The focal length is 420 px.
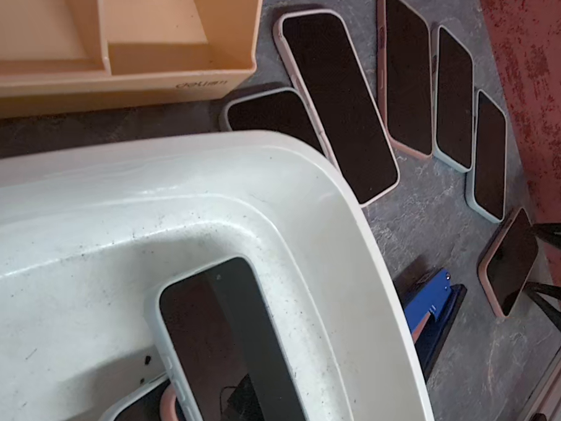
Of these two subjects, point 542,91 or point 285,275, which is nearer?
point 285,275

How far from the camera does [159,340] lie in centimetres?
21.9

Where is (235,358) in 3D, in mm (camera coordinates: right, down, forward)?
(-24, 80, 242)

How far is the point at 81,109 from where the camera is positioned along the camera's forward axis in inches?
10.13

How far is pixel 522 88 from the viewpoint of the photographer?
0.587 m

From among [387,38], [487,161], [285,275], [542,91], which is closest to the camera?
[285,275]

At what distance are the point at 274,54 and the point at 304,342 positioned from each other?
208mm

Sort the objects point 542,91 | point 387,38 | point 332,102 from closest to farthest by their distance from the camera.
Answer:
1. point 332,102
2. point 387,38
3. point 542,91

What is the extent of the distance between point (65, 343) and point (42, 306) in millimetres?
20

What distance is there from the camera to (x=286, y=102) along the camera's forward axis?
12.99 inches

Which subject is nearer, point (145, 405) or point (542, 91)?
point (145, 405)

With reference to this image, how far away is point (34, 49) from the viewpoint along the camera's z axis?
228mm

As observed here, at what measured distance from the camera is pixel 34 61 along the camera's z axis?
0.226 meters

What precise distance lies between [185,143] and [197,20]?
0.433ft

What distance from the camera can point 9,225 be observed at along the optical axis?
0.671 ft

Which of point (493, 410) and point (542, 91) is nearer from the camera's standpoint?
point (493, 410)

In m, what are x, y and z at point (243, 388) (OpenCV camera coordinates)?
(-0.020, 0.096, 0.240)

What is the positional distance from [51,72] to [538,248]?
579mm

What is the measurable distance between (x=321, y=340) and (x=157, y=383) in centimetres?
12.0

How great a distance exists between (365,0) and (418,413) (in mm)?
356

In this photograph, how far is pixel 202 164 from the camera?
222 millimetres

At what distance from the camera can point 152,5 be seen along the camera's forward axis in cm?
28.9

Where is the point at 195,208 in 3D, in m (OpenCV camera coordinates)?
(-0.048, 0.001, 0.273)
